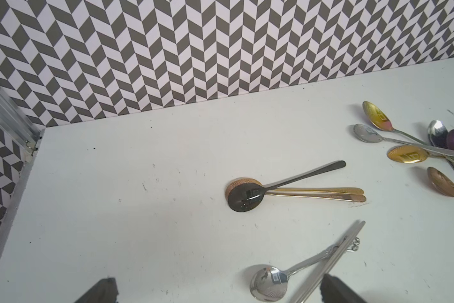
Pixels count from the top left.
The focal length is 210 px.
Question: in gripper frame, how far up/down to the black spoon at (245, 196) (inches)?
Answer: 4.1 in down

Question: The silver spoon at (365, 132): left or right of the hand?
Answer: right

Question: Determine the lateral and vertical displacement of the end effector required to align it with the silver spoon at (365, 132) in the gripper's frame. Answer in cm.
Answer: 29.5 cm right, 5.1 cm down

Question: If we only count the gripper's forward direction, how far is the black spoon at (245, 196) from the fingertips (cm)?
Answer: 19.9 cm

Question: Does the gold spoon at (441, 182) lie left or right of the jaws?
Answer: right

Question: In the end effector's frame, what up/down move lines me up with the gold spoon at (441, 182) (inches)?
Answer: 3.4 in down

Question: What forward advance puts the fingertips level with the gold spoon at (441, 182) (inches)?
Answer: 8.3 in

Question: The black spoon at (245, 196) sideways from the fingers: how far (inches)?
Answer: 2.4 in right

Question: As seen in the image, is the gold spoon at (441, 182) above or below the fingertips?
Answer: above

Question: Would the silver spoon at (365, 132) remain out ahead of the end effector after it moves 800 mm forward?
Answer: no

